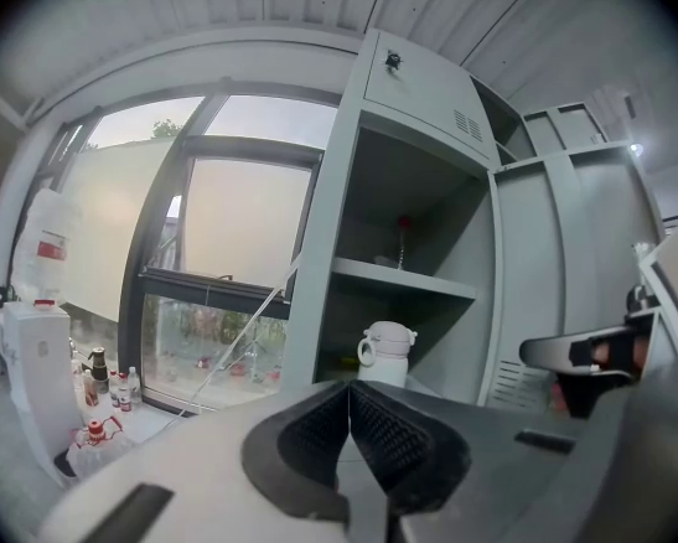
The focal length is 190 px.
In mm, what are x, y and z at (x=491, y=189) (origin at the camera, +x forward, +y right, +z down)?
(253, 257, -146)

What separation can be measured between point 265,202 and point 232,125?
659 millimetres

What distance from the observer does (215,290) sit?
0.772 metres

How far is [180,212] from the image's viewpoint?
0.943 m

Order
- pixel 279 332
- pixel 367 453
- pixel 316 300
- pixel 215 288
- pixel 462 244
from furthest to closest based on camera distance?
1. pixel 279 332
2. pixel 215 288
3. pixel 462 244
4. pixel 316 300
5. pixel 367 453

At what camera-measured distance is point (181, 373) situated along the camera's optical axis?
0.772 meters

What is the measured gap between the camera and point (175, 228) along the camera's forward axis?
3.054 ft

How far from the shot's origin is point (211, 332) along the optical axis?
818 millimetres

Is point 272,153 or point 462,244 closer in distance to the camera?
point 462,244

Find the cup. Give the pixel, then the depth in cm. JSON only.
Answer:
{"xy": [384, 355], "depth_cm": 22.2}

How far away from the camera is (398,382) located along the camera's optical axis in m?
0.220

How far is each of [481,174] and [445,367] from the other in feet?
1.228

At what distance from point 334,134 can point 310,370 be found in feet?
0.881

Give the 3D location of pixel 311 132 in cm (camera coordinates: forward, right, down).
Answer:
(105.5, -17.7, -89.4)

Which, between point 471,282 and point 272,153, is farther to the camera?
point 272,153

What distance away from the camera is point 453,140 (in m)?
0.251

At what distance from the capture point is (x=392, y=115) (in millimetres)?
232

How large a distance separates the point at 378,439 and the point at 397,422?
0.89 inches
